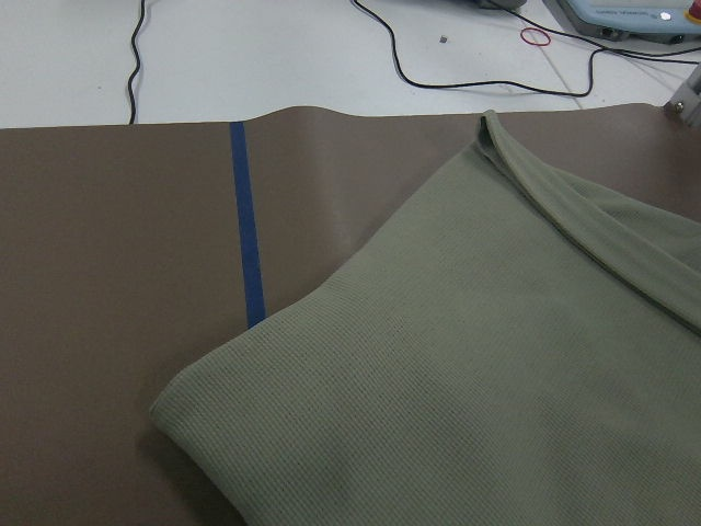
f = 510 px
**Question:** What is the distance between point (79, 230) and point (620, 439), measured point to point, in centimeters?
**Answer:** 32.2

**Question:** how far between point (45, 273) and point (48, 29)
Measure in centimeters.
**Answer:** 43.3

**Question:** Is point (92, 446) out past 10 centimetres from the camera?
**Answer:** yep

